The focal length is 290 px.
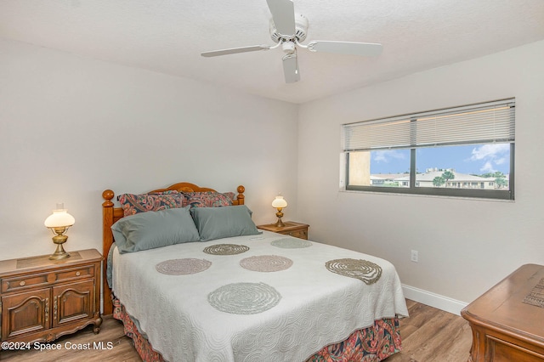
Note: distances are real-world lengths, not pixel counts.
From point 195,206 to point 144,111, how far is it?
3.67 ft

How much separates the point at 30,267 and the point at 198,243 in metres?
1.24

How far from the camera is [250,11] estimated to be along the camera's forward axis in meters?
1.89

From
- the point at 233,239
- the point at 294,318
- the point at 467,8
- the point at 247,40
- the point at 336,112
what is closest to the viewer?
the point at 294,318

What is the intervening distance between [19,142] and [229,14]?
2.03 meters

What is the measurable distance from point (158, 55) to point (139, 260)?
70.5 inches

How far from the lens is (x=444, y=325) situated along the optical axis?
2.57 m

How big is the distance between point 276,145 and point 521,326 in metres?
3.46

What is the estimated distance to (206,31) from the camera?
2158 millimetres

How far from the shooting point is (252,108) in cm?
390

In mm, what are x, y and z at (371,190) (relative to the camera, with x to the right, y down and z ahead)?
(1233, 122, 3615)

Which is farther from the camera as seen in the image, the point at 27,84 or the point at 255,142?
the point at 255,142

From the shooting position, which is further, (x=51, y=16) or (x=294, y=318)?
(x=51, y=16)

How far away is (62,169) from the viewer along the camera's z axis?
8.50 feet

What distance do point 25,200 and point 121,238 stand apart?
0.82m

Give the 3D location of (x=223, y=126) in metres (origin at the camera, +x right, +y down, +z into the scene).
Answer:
(-0.60, -0.69, 3.63)

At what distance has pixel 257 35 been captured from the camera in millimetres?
2205

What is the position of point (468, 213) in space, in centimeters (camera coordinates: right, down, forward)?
(183, 30, 271)

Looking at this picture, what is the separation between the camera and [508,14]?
1.90 m

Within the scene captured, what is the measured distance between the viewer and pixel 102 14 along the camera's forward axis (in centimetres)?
195

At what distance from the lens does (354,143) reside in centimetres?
376

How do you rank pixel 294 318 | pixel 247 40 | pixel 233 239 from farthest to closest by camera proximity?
pixel 233 239
pixel 247 40
pixel 294 318

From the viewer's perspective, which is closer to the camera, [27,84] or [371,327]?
[371,327]
